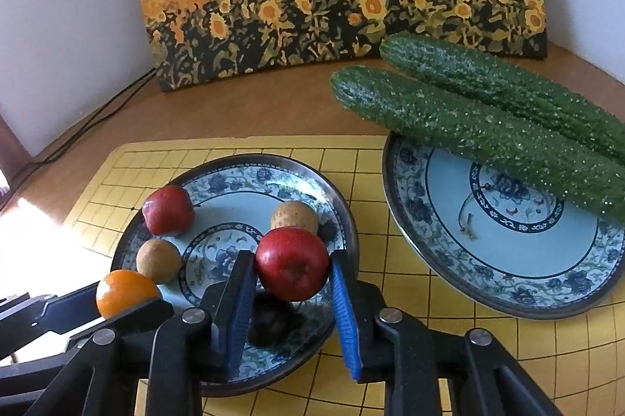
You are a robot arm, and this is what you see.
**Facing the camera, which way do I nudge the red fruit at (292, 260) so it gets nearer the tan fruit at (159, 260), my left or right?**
right

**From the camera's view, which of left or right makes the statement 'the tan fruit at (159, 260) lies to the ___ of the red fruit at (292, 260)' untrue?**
right

